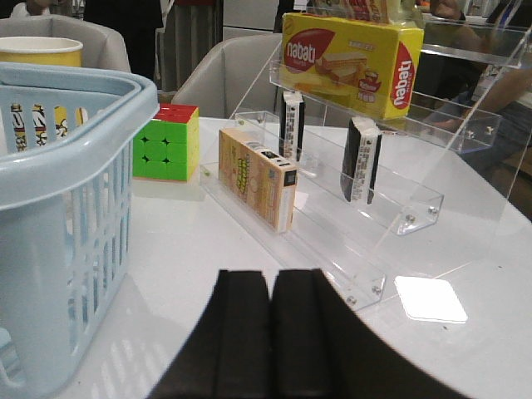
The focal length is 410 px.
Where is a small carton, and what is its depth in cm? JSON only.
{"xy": [261, 176], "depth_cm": 48.1}
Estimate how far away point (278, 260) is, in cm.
44.2
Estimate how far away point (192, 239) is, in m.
0.468
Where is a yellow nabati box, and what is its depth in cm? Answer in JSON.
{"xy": [357, 66], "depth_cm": 44.3}
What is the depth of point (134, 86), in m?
0.336
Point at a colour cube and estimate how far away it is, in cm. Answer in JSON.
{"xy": [167, 143], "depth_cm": 57.0}
